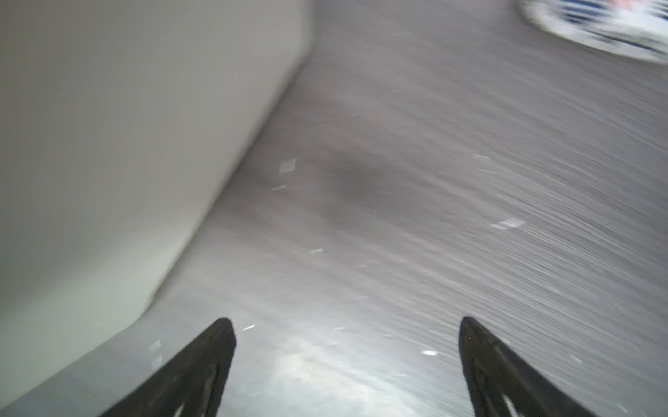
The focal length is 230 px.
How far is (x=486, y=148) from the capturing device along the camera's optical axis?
0.641 feet

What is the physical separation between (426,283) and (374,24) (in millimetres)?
206

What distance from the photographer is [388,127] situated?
191mm

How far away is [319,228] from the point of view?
7.12 inches

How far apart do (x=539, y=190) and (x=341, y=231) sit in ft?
0.555

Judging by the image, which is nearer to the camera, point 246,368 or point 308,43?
point 246,368

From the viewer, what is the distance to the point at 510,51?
8.04 inches

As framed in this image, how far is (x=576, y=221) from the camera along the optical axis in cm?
19.5

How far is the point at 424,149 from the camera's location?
7.55 inches

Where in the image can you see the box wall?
(126, 144)

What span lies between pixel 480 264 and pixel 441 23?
19.3 centimetres

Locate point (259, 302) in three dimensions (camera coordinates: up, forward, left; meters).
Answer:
(-0.071, 0.174, 0.060)

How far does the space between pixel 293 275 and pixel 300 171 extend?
0.075m

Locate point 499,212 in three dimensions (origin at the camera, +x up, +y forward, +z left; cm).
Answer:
(-1.0, 19.2, -13.1)

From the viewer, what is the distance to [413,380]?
0.579 feet

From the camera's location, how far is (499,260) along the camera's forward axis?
0.617ft

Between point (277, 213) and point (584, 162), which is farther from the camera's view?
point (584, 162)
